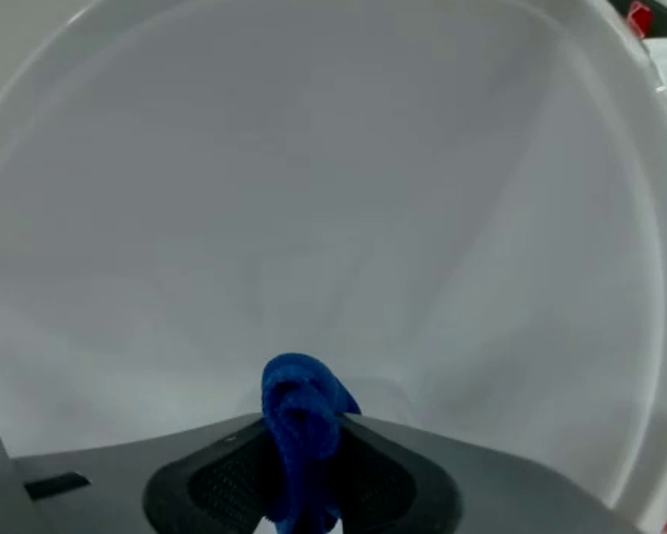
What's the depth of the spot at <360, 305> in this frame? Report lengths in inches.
6.6

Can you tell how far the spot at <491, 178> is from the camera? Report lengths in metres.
0.164

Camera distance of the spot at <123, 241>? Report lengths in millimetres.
157

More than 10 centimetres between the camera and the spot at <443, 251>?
yes

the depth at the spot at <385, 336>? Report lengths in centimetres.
16.5

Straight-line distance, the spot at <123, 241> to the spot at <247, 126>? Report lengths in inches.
5.7

